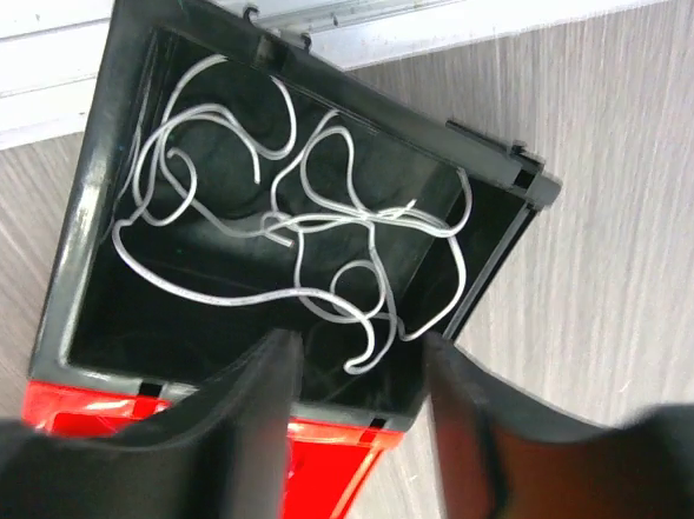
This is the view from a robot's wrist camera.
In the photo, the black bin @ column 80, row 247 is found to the left of the gripper.
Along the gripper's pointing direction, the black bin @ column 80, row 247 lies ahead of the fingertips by 0.3 in.
